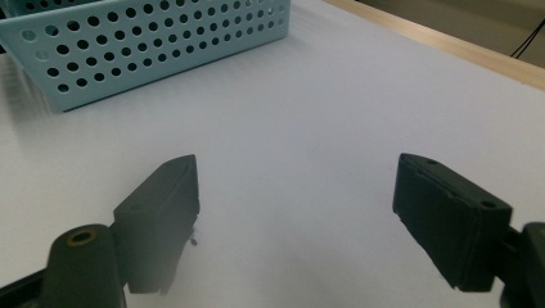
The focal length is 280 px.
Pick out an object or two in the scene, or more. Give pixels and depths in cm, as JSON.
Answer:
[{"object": "basket", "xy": [148, 44], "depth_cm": 26.0}]

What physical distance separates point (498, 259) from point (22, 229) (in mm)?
243

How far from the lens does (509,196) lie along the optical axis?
0.625 feet

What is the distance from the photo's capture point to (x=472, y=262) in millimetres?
68

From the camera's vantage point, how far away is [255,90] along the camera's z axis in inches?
11.01

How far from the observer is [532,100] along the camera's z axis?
0.859 ft

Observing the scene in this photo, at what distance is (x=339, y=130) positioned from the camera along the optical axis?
0.780ft

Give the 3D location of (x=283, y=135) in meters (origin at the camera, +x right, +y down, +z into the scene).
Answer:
(0.010, -0.015, 0.235)

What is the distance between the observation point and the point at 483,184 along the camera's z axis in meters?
0.198

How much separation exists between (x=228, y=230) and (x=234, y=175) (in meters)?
0.044

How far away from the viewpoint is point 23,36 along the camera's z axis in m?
0.204

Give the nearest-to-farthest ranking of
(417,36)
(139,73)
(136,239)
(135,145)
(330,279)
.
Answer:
(136,239), (330,279), (135,145), (139,73), (417,36)

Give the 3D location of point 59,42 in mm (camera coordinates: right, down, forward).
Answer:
(-167, -87, 218)

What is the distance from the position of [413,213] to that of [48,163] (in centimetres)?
25.4

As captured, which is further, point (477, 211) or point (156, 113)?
point (156, 113)

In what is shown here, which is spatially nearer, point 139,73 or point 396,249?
point 396,249

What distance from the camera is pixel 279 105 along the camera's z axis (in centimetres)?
26.2

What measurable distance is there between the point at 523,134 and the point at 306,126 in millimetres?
181
